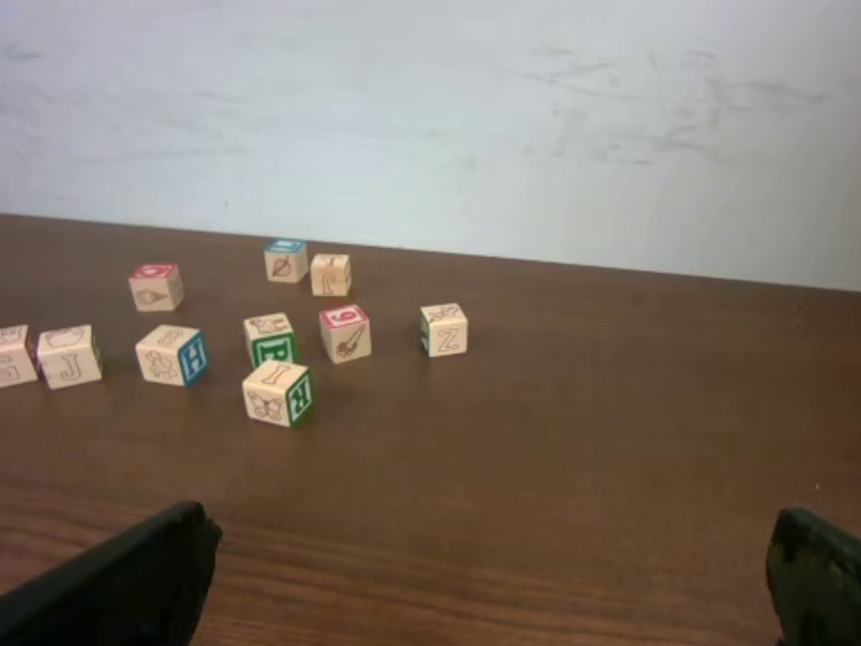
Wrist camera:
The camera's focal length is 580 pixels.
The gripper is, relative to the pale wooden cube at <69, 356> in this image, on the right.
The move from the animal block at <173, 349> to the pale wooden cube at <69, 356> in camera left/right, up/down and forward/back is 7.0cm to the left, 0.5cm down and 0.2cm back.
